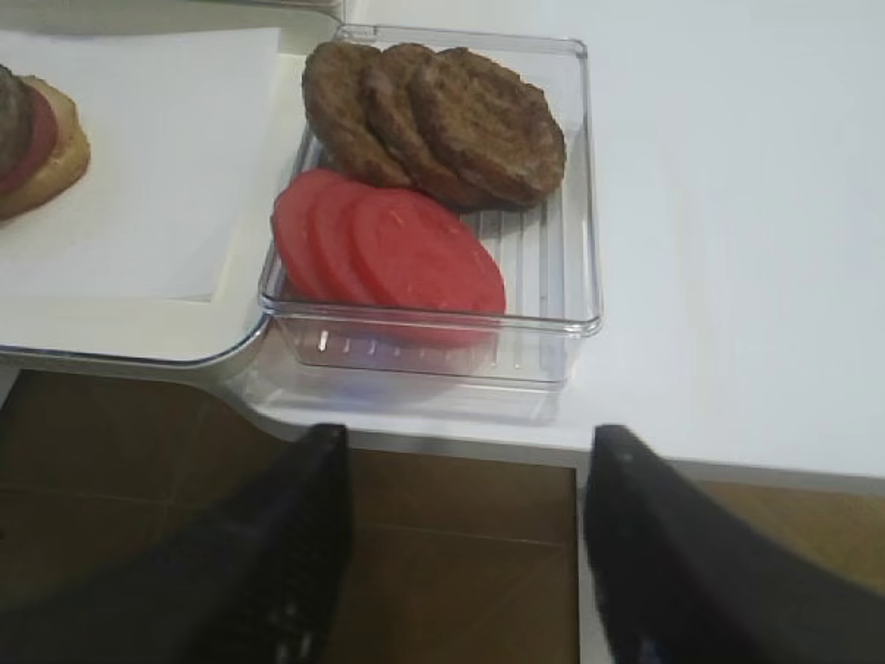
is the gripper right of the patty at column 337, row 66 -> Yes
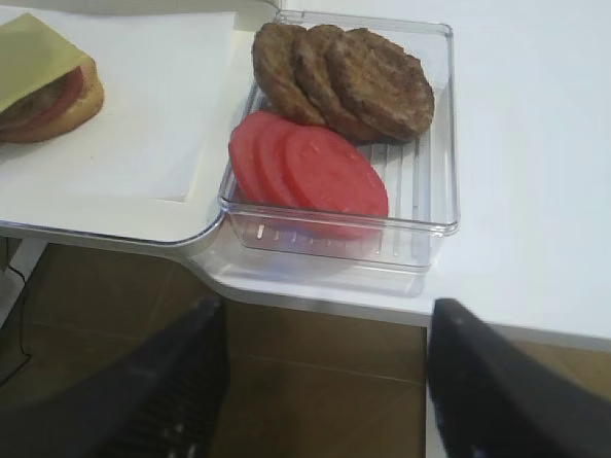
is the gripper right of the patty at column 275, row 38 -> Yes
